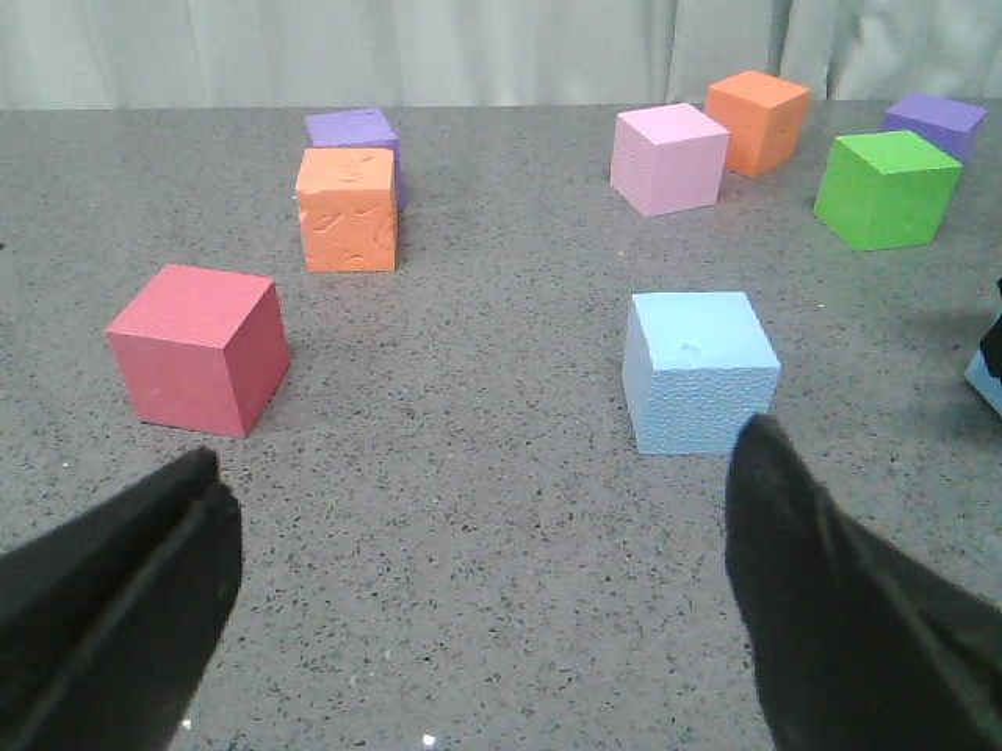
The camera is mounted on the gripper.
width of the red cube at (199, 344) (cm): 9
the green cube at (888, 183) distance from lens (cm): 52
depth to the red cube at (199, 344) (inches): 14
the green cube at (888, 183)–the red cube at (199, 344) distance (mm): 441
